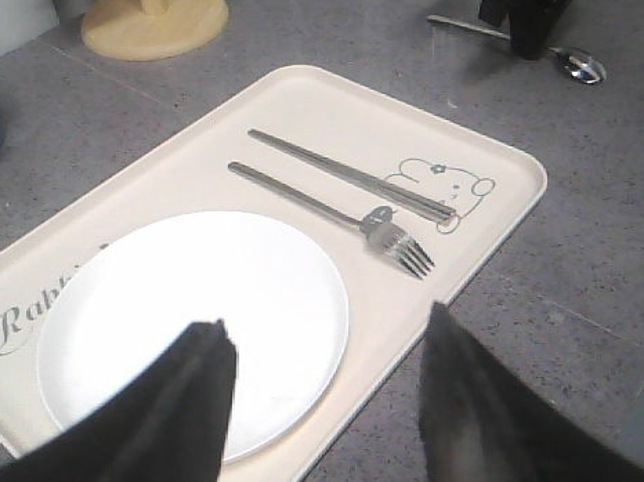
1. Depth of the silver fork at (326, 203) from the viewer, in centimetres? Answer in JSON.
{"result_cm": 49.7}
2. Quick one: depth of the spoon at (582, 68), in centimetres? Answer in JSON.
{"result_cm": 58.9}
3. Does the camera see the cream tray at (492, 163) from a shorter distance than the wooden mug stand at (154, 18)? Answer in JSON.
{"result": true}
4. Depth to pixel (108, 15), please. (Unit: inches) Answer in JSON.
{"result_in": 27.3}
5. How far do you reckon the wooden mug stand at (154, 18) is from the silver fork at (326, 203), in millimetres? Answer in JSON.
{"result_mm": 323}
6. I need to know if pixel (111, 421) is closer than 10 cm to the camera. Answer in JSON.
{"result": true}
